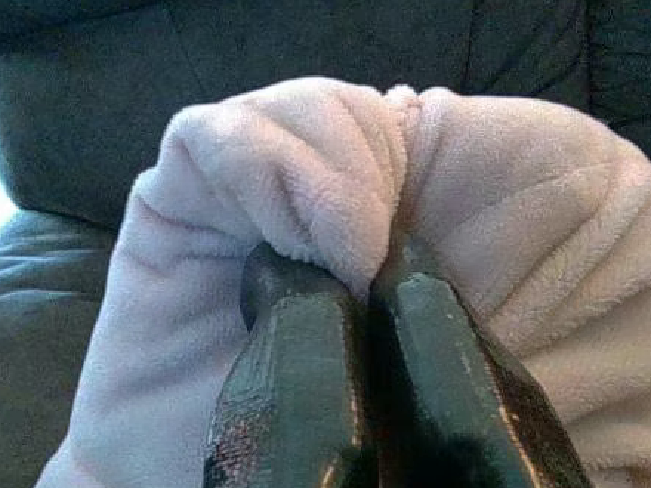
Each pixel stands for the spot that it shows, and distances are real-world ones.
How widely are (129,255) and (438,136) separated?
6.2 centimetres

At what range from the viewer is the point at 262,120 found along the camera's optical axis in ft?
0.301

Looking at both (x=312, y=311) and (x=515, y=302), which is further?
(x=515, y=302)

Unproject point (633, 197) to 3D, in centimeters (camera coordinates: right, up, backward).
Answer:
(5.1, 0.8, -10.2)

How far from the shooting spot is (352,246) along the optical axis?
0.264 ft

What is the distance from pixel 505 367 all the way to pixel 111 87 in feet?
1.952

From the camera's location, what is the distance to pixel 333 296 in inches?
2.85

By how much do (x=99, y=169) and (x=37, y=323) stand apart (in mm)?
175

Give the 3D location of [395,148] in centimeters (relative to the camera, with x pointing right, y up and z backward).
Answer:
(1.1, 1.6, -10.0)

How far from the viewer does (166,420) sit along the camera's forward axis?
0.105 metres

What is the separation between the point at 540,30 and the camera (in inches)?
23.06

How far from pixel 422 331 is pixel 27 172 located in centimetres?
65.0

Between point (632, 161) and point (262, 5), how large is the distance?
0.526 meters

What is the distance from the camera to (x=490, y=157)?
0.335 feet

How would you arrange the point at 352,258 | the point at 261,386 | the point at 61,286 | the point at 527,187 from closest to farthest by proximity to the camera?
the point at 261,386
the point at 352,258
the point at 527,187
the point at 61,286

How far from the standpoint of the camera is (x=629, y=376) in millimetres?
100

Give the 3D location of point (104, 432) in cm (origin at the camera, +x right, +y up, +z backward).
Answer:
(-4.2, -3.5, -10.8)

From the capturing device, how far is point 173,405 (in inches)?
4.14

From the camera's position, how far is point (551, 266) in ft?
0.326

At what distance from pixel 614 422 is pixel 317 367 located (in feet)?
0.214

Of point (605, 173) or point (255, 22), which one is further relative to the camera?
point (255, 22)

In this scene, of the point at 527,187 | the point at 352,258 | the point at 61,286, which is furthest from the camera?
the point at 61,286
